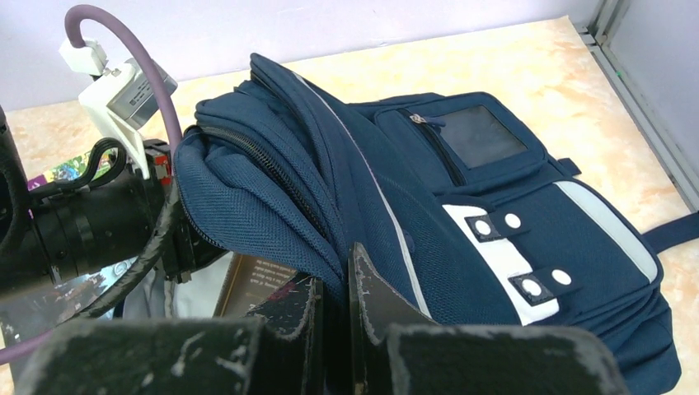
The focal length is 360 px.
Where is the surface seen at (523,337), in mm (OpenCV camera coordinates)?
(16, 13, 33)

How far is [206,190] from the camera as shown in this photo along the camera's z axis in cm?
12.9

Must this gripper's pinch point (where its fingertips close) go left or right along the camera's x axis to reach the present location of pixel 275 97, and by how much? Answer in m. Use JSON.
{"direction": "left", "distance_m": 0.033}

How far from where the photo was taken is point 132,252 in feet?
0.79

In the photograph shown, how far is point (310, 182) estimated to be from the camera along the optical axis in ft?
0.43

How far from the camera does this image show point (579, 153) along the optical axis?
1.406 feet

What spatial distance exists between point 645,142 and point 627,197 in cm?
8.6

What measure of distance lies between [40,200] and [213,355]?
0.25 m

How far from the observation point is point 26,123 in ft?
2.15

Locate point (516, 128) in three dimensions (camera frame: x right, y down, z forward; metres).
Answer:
(0.192, -0.082, 0.409)

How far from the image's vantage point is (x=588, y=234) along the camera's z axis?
1.060ft

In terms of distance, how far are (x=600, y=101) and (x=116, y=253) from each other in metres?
0.56

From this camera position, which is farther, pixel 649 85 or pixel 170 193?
pixel 649 85

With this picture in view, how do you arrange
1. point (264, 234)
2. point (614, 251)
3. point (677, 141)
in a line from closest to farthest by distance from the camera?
point (264, 234) < point (614, 251) < point (677, 141)

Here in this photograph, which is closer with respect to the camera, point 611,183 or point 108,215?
point 108,215

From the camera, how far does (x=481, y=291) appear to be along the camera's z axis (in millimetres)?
233

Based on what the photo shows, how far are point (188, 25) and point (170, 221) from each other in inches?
18.25

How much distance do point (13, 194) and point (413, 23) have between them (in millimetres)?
551

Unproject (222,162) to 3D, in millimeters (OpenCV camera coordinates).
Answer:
(-49, -14, 136)

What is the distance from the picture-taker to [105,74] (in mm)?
215

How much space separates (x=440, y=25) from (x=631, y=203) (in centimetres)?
37.9

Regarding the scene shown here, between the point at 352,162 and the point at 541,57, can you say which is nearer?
the point at 352,162

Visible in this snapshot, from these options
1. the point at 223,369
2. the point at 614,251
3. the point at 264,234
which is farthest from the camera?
the point at 614,251

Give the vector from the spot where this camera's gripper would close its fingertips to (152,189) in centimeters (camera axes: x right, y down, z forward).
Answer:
(-12.5, -2.7, 8.2)

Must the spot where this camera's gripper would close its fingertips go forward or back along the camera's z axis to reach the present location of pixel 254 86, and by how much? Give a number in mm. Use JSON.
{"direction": "forward", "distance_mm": 40}

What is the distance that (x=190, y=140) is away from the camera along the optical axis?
0.15 metres

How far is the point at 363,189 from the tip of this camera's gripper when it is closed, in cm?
3.1
